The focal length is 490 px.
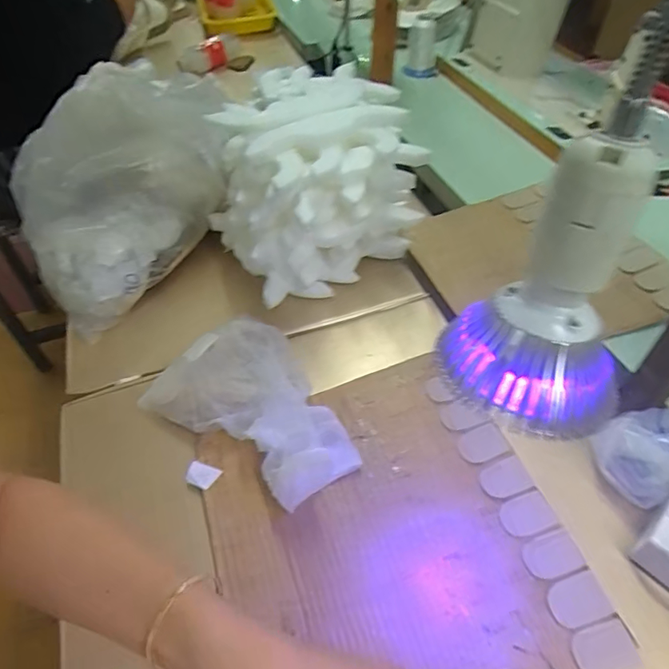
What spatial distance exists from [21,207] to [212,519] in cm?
45.0

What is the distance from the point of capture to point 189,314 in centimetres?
65.9

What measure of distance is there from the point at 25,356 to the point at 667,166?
1.53 metres

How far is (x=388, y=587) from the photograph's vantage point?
405mm

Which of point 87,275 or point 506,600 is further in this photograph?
point 87,275

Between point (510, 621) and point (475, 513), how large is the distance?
0.08m

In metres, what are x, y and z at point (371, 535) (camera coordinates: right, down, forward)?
(0.032, 0.174, 0.433)

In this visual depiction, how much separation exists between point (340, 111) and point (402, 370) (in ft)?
1.04

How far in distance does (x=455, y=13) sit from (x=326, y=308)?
34.76 inches

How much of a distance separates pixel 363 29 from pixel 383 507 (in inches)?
42.51

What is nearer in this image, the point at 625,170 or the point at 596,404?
the point at 625,170

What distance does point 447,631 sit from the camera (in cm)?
38.3

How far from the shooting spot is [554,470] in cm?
46.7

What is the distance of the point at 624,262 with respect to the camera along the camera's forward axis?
0.57 m

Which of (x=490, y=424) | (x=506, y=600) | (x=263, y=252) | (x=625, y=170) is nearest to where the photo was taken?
(x=625, y=170)

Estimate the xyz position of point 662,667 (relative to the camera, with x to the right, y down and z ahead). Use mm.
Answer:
(245, 249, 367)

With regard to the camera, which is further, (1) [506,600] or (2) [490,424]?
(2) [490,424]

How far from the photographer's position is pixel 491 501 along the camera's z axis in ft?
1.45

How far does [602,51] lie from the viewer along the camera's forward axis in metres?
0.85

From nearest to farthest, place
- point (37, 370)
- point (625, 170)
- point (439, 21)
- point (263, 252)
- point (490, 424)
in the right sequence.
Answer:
point (625, 170) < point (490, 424) < point (263, 252) < point (439, 21) < point (37, 370)

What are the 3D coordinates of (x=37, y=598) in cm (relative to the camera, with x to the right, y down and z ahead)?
(-18.1, 16.1, 31.4)

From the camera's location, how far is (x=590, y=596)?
1.275ft

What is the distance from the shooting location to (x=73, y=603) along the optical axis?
0.983 ft
